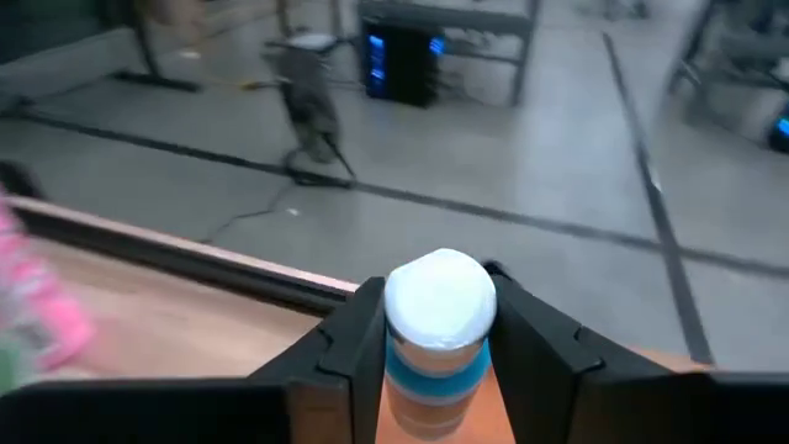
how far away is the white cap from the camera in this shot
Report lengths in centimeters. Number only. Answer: 9.4
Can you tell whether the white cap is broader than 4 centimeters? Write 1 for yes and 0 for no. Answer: 0
